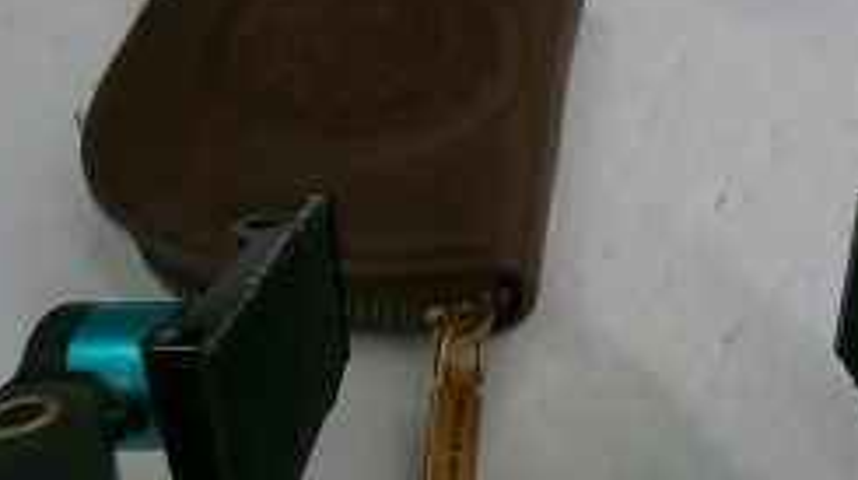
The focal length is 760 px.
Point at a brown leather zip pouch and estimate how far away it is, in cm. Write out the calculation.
Position in the image: (337, 68)
Opposite edges: (84, 145), (543, 240)
Size in pixels = √((543 − 84)² + (240 − 145)²) = 469 px
Real size ≈ 7.8 cm
Depth = focal length × real size / size in pixels = 760 × 7.8 / 469 = 12.6 cm
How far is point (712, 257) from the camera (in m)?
0.153
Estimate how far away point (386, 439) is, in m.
0.130
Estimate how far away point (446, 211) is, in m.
0.123
